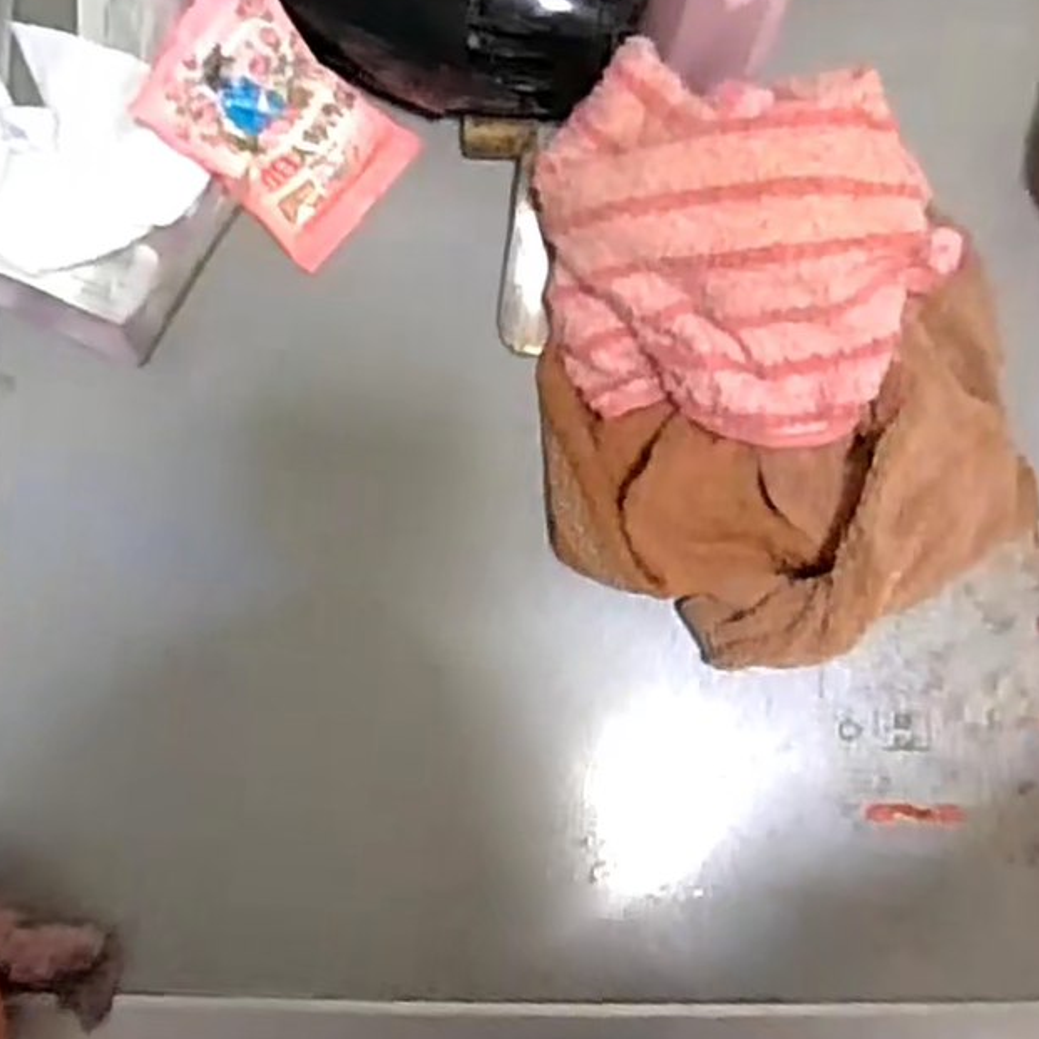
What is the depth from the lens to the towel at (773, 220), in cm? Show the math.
Opposite edges: (547, 242), (964, 242)
Physical size across the view ≈ 16.9 cm
Size in the image = 964 − 547 = 417 px
Focal length ≈ 1140 px
Distance from the camera = focal length × physical size ÷ size in the image = 1140 × 16.9 ÷ 417 = 46.2 cm
